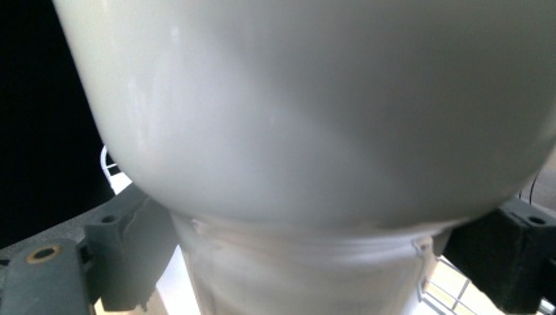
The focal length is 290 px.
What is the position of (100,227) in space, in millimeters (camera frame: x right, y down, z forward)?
(-40, 16, 63)

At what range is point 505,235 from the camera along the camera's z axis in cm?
6.6

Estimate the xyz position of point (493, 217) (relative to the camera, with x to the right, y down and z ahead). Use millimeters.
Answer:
(53, 15, 69)

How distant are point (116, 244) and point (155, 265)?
1.7 centimetres

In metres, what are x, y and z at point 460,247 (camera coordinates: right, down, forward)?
(0.051, 0.025, 0.079)

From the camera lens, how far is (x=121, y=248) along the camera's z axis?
0.065 m

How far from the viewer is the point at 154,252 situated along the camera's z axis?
0.255 ft

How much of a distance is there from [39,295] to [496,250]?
0.321ft

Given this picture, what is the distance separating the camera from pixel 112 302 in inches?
2.83

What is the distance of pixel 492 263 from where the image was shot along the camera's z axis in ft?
0.231

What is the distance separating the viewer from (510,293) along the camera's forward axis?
6.7 centimetres

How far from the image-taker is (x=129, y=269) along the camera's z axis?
0.068 m

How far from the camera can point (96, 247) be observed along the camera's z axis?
2.56 inches

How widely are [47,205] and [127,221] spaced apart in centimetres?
155.5

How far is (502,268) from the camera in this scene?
68 mm
